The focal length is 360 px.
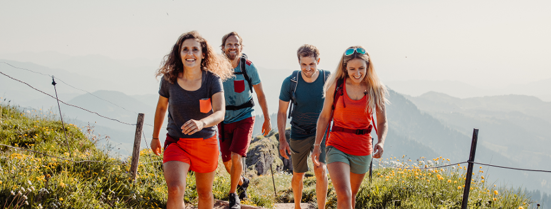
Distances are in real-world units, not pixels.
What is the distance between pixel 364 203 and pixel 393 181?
2.12ft

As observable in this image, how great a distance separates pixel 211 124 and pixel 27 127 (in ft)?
17.8

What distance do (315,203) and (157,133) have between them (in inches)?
180

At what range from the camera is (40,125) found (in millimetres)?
6935

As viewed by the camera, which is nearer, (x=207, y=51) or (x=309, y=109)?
(x=207, y=51)

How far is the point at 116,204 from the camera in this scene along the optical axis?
406 cm

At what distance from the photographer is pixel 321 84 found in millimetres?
4479

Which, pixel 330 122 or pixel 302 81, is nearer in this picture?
pixel 330 122

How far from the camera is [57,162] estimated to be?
4.36 meters

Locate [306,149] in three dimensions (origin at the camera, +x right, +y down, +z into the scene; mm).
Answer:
(400, 575, 4557)

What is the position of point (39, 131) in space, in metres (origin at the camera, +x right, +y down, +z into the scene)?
(-4.29, 0.48, 6.58)

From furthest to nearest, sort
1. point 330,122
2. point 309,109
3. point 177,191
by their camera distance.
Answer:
point 309,109, point 330,122, point 177,191

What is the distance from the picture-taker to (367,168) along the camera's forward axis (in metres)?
3.50

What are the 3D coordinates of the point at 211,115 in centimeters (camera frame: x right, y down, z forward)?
(-54, 9, 302)

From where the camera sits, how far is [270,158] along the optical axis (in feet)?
67.7

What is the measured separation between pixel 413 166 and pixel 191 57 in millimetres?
4311

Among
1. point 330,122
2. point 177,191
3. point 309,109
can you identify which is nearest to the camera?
point 177,191

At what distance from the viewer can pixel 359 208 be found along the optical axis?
5.25 m

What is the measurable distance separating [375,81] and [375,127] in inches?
19.3

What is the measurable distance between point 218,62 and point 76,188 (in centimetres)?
204

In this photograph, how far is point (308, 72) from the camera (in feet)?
14.3

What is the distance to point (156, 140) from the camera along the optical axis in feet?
11.3

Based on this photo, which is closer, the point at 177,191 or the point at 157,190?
the point at 177,191
